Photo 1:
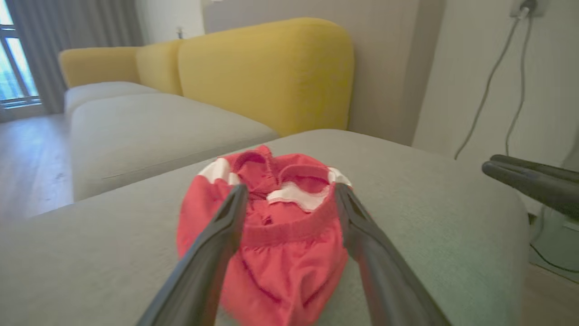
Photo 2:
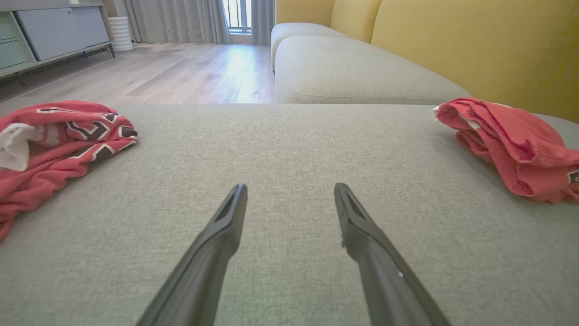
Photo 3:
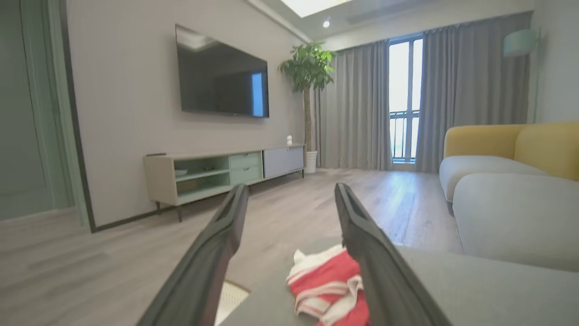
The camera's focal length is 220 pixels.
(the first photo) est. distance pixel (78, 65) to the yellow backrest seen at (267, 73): 228.2 centimetres
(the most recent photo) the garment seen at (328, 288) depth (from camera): 31.5 centimetres
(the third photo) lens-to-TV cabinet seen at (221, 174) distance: 212.0 centimetres
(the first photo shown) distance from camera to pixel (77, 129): 73.7 centimetres
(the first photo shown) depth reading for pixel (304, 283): 14.0 centimetres
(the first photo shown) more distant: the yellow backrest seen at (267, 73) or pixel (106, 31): Pixel (106, 31)
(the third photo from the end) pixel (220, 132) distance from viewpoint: 65.5 centimetres
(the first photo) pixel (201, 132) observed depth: 64.0 centimetres
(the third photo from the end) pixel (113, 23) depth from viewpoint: 261.0 centimetres
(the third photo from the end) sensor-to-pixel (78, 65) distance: 193.1 centimetres
